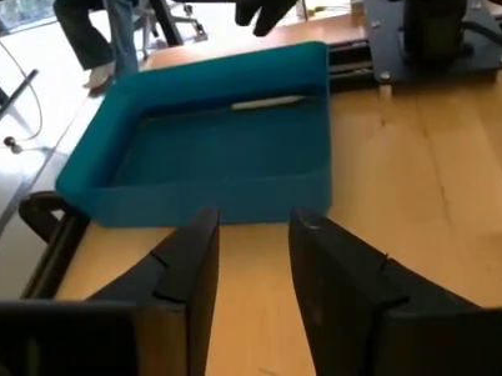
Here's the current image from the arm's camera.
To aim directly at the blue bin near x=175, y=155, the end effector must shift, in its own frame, down.
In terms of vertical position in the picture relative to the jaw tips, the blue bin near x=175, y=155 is further up.
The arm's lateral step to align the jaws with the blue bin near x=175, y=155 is 61 mm left.
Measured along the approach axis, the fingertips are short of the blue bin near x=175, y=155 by 332 mm.
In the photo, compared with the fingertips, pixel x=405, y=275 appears lower.
